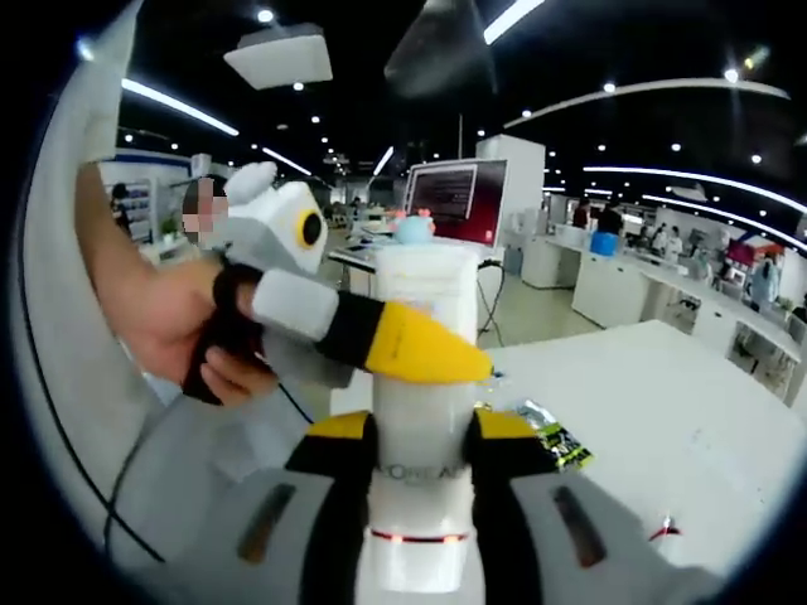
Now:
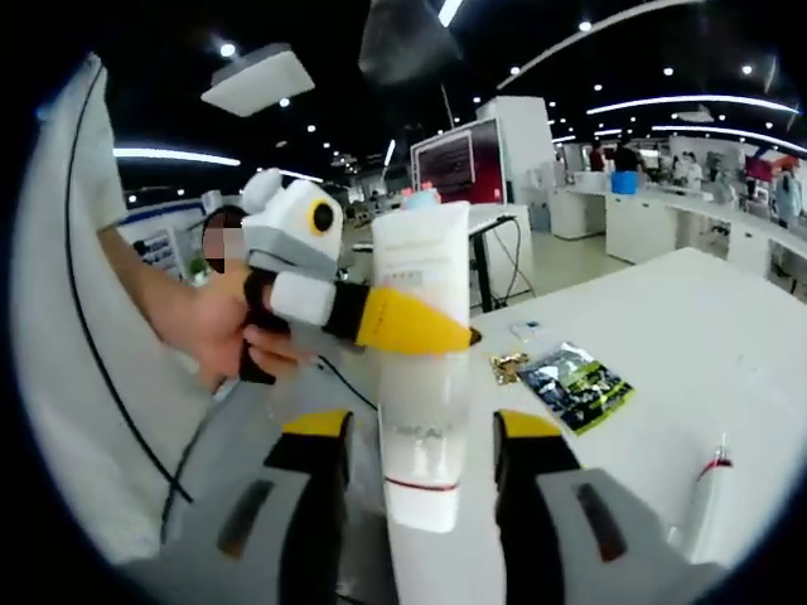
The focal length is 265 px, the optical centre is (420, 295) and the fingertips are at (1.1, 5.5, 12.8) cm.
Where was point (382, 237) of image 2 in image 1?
[393, 264]
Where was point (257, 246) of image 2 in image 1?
[240, 238]
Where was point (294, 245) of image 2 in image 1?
[278, 248]
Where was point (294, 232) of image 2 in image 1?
[280, 234]
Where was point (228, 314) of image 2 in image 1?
[184, 312]
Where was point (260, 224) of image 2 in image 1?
[247, 216]
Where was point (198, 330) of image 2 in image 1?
[145, 320]
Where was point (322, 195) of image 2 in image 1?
[313, 205]
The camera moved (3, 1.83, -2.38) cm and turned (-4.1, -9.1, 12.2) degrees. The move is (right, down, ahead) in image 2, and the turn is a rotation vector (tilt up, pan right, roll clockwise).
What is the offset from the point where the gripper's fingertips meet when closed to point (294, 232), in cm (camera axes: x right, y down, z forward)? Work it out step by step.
In image 1: (280, 234)
Lens distortion: too large to triangulate
Depth by eye ~ 15.5 cm
Right of the camera ~ -8.2 cm
Down from the camera ~ -4.1 cm
Offset = (right, down, depth) - fingertips = (-8.2, -4.1, 15.5) - (1.1, 5.5, 12.8) = (-9.3, -9.6, 2.7) cm
Between the fingers? no
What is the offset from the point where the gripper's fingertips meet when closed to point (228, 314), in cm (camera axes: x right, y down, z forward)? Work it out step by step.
In image 1: (184, 312)
Lens distortion: too large to triangulate
Depth by eye ~ 13.6 cm
Right of the camera ~ -12.2 cm
Down from the camera ~ 1.2 cm
Offset = (right, down, depth) - fingertips = (-12.2, 1.2, 13.6) - (1.1, 5.5, 12.8) = (-13.3, -4.3, 0.8) cm
Between the fingers? no
